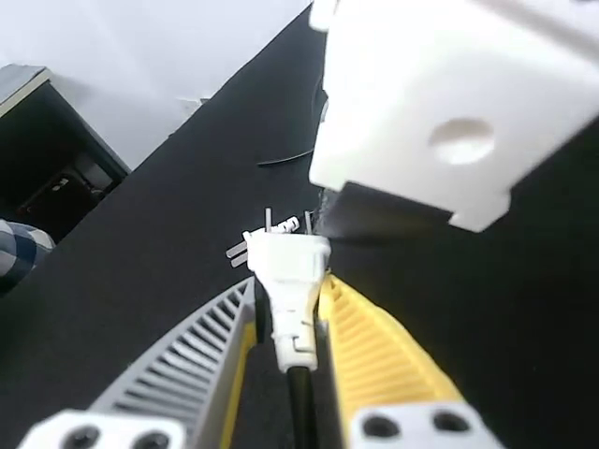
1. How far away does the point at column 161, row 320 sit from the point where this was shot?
Around 29.4 cm.
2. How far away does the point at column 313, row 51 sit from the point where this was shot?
Around 48.3 cm.
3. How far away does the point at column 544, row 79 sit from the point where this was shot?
Around 6.4 cm.
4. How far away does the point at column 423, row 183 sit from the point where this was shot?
Around 8.9 cm.
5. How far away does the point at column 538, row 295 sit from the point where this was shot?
Around 20.0 cm.
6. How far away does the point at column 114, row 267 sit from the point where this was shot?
Around 36.2 cm.
